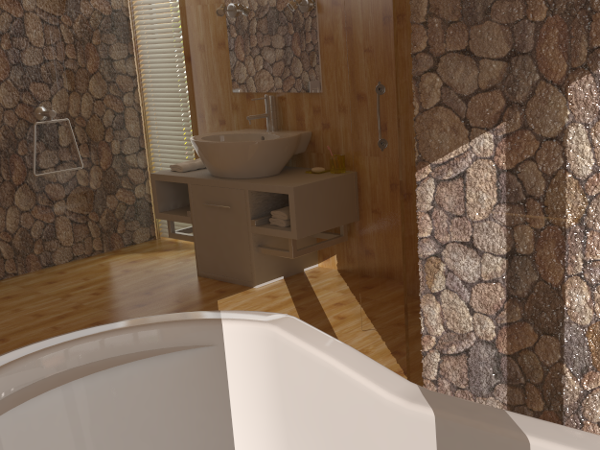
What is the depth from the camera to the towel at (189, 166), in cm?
495.8
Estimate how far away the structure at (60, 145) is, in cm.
500.9
